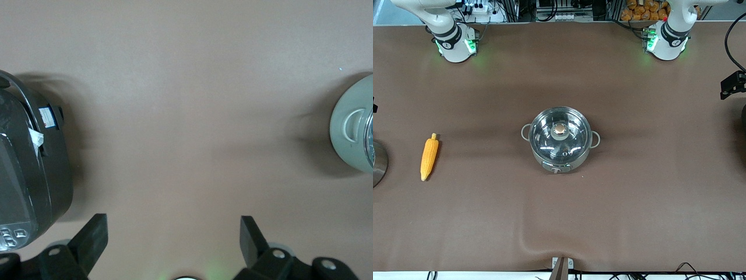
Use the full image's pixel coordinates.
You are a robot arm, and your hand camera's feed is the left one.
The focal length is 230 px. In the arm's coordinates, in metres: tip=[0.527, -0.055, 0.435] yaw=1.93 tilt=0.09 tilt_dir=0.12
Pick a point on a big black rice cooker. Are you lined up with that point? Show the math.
Big black rice cooker: pixel (35, 175)
Going straight down, the gripper lands at: (188, 136)
Error right in the picture ≈ -0.307 m
Error up in the picture ≈ -0.050 m
Picture right, in the arm's axes = (cos(yaw), sin(yaw)) = (cos(1.93), sin(1.93)) = (-0.352, 0.936)
Picture up, in the arm's axes = (-sin(yaw), cos(yaw)) = (-0.936, -0.352)
Move = error right × picture right + error up × picture up = -0.307 × (-0.352, 0.936) + (-0.050) × (-0.936, -0.352) = (0.155, -0.270) m
Goal = tip + move = (0.527, -0.055) + (0.155, -0.270) = (0.682, -0.325) m
Distance to move = √(0.155² + (-0.270)²) = 0.311 m
Lined up (within 0.02 m)? 0.311 ≥ 0.02, so no
